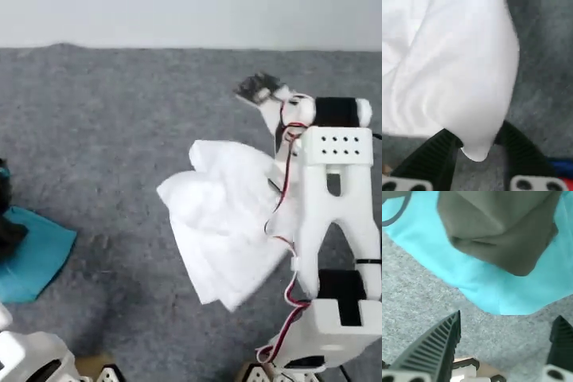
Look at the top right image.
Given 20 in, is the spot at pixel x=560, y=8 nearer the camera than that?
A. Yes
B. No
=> A
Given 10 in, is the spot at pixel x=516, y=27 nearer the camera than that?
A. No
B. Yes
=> B
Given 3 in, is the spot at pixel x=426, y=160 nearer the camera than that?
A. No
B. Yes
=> A
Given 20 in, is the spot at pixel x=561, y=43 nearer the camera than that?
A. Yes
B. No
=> A
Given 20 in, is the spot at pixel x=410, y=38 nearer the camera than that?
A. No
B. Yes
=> B
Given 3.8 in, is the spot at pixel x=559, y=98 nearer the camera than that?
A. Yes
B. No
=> B
